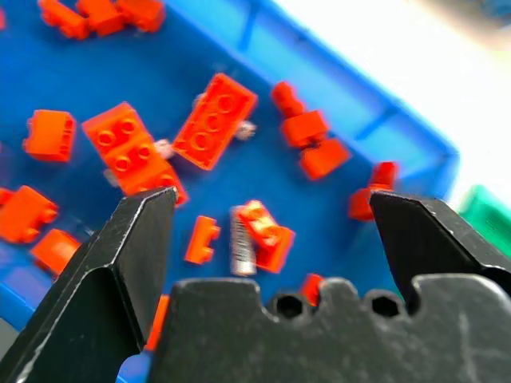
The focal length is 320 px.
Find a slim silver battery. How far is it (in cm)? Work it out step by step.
Position in the image: (242, 249)
Endpoints: (231, 241), (251, 240)
Size in the image = √((251 - 231)² + (241 - 240)²) = 20 px
Real size ≈ 1.3 cm
Depth = focal length × real size / size in the image = 320 × 1.3 / 20 = 20.8 cm
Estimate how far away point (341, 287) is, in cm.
5.4
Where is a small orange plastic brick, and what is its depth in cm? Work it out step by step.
Position in the image: (200, 254)
Endpoints: (196, 264), (210, 219)
Size in the image = √((210 - 196)² + (264 - 219)²) = 47 px
Real size ≈ 2.9 cm
Depth = focal length × real size / size in the image = 320 × 2.9 / 47 = 19.7 cm
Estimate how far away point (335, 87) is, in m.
0.216
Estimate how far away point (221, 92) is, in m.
0.215
